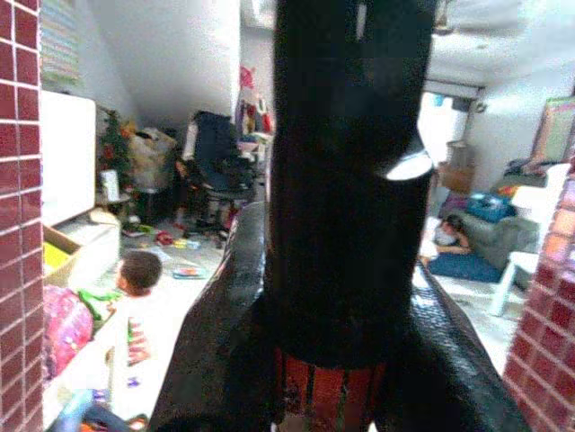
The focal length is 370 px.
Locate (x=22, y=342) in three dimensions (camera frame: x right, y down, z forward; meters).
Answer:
(-0.412, 0.197, 0.562)

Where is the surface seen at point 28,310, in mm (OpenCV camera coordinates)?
(-404, 148, 563)

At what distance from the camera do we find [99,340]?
3.209 feet

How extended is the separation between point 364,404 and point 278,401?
0.59 inches

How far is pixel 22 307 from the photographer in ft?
1.800

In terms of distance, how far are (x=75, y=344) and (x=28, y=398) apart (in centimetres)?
27.3

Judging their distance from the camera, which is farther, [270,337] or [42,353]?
[42,353]

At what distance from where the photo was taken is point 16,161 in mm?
491

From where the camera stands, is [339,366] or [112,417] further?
[112,417]

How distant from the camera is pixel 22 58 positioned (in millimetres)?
478

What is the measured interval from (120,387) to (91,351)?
335mm

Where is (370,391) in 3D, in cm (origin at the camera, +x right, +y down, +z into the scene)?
(1.4, 3.0, 6.2)

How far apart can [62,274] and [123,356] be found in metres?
0.351

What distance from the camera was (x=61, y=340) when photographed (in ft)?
2.695

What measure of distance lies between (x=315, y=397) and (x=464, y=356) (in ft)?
0.082

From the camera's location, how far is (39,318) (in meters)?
0.602

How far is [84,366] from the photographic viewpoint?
91.0 cm

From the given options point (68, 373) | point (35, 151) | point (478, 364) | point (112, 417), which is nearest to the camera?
point (478, 364)

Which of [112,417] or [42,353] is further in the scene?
[112,417]

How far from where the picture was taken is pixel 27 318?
22.28 inches

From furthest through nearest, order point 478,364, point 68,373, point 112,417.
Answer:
point 112,417 → point 68,373 → point 478,364

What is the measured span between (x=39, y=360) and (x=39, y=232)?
232 mm

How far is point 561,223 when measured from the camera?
2.068ft
